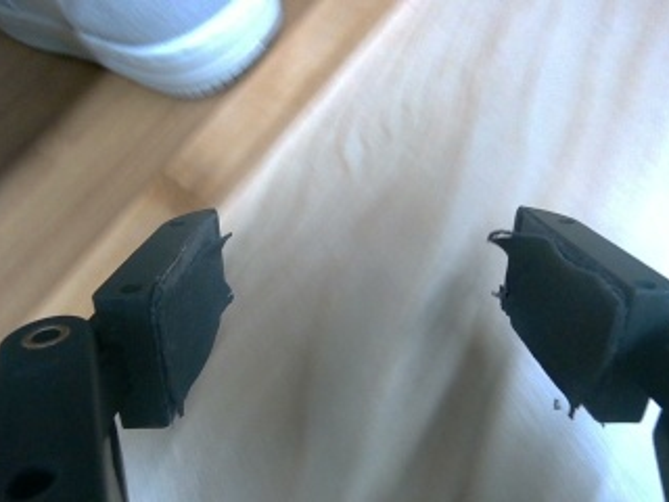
Kindly provide the distance between the spot at (494, 145) and the spot at (205, 371). Report lengths in cm. Leave out the unit. Answer: 10.7
Kindly provide the distance between the spot at (254, 143) and the spot at (630, 116). Report lengths in cm. Leave out the unit. Answer: 11.5
Kindly provide the distance between the spot at (419, 122) and the spot at (504, 224). Report lengths in cm. Leave out the unit. Answer: 4.3
What depth would a depth sensor at the camera report for the spot at (205, 371), in cm? Leave out the unit. Answer: 12.7
From this vantage point, how far off is the spot at (419, 122), in cm? Leave out the unit. Answer: 14.5
If I'm looking through this camera, how far away is the spot at (254, 143), in cm? Leave out the unit. Answer: 14.8
